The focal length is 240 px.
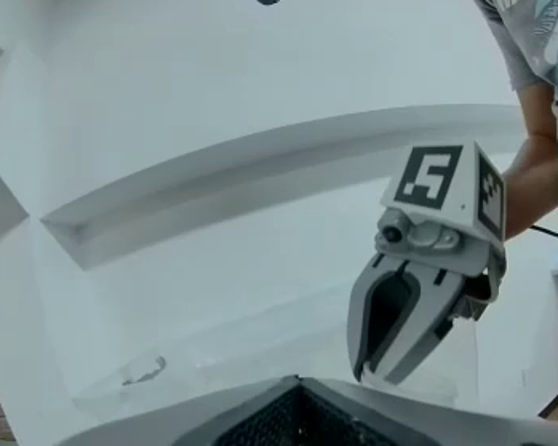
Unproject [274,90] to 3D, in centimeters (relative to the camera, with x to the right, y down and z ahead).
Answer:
(-1.7, -36.4, 63.2)

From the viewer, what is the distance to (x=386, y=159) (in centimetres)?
80.7

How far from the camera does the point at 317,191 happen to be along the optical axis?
76.9 centimetres

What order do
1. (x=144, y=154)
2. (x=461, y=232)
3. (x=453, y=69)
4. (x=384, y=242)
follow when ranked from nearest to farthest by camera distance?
(x=461, y=232) → (x=384, y=242) → (x=144, y=154) → (x=453, y=69)

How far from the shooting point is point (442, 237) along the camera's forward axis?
150mm

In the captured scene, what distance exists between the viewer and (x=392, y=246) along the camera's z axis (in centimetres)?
18.9

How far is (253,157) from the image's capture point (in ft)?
2.48

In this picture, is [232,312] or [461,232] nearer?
[461,232]

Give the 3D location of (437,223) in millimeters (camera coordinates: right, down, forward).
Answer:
(113, -3, 153)

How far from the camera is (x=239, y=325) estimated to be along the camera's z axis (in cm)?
66.9

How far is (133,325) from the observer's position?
25.51 inches

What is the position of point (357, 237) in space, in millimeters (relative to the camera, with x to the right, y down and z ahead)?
(252, 44, 750)

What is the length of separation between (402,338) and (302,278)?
22.91 inches

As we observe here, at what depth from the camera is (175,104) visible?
24.78 inches

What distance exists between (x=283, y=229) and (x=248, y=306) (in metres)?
0.26

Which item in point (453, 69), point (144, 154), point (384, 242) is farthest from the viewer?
point (453, 69)

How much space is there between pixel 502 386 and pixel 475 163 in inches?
47.00

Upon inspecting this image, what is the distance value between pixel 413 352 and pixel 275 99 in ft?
2.15

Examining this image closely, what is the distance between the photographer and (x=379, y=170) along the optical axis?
798 millimetres

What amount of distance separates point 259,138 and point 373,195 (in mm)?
413

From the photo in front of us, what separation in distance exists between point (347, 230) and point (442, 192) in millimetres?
618

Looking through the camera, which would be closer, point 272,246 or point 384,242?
point 384,242

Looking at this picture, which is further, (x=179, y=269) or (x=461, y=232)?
(x=179, y=269)
